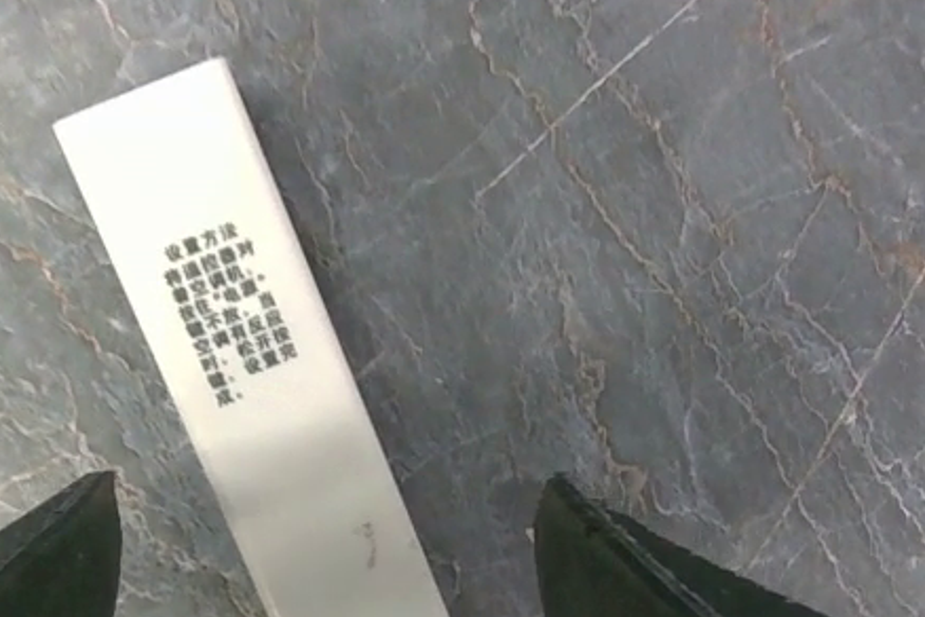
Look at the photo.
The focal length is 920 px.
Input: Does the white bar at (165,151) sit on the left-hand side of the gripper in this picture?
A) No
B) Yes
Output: B
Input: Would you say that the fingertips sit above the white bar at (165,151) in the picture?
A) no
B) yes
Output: A
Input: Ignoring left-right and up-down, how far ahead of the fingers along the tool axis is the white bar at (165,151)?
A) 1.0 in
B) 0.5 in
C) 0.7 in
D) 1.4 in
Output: D
